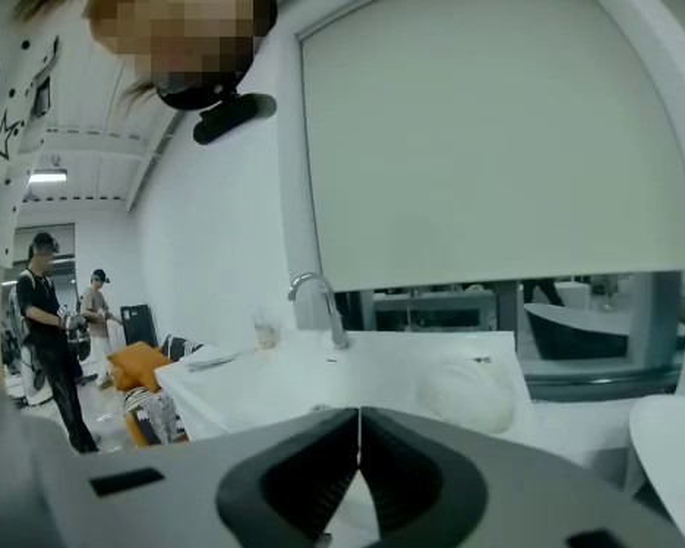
From the camera, how far is the spot at (438, 116)?
Answer: about 574 millimetres
Does the spot at (177, 298) lie beyond 1000 millimetres of the camera?
Answer: yes
The spot at (297, 183) or the spot at (363, 304): which one is farther away from the camera?
Answer: the spot at (363, 304)
The spot at (270, 438) — depth?
Answer: about 68 millimetres
Which has more distance from the camera: the spot at (252, 408) or the spot at (385, 219)?
Answer: the spot at (385, 219)
